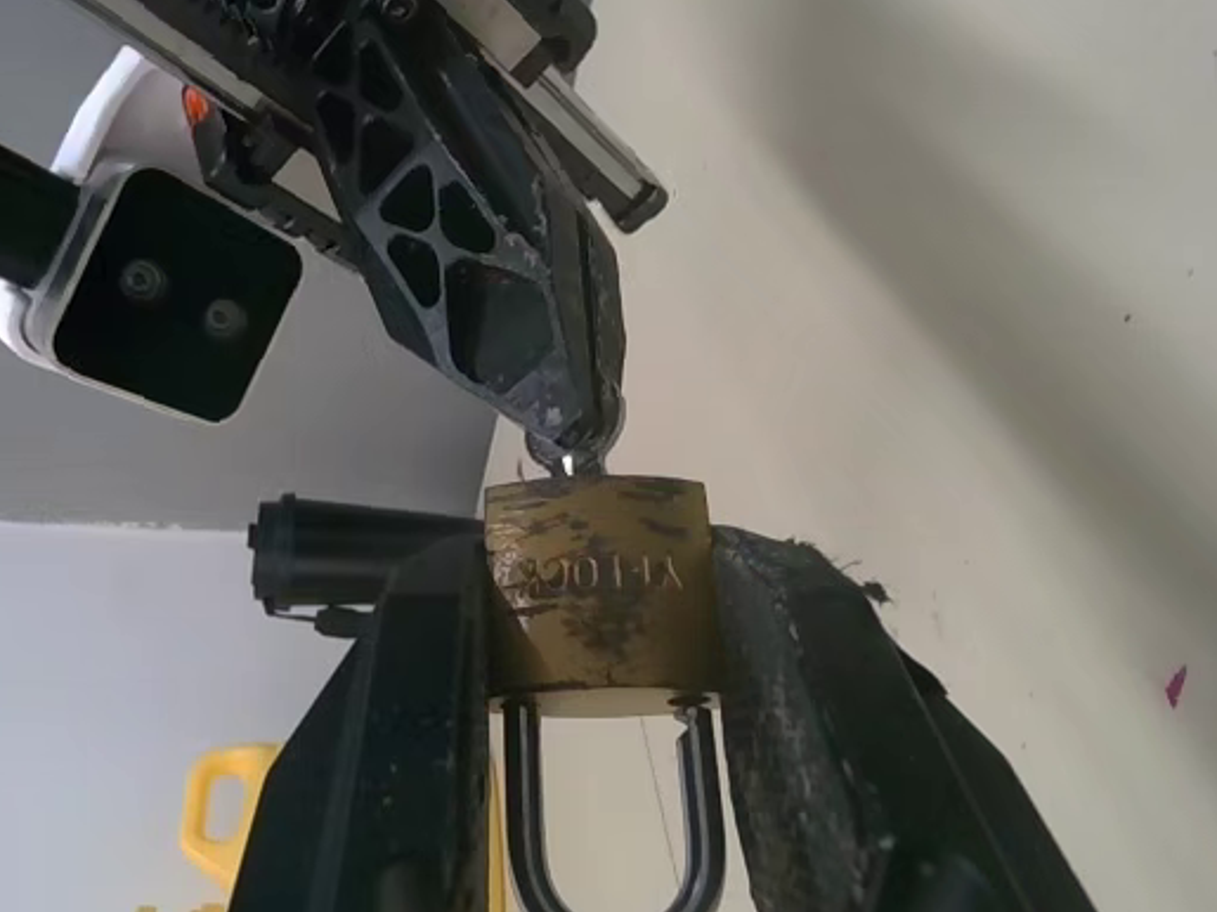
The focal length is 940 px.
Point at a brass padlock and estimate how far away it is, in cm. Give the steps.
Pixel: (603, 632)
Endpoints: (501, 599), (714, 593)
Apparent size = √((714 − 501)² + (599 − 593)²) = 213 px
Actual size ≈ 2.1 cm
Distance from the camera = focal length × actual size / apparent size = 940 × 2.1 / 213 = 9.3 cm
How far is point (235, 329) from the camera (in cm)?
17.9
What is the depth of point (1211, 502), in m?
0.160
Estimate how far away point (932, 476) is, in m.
0.239
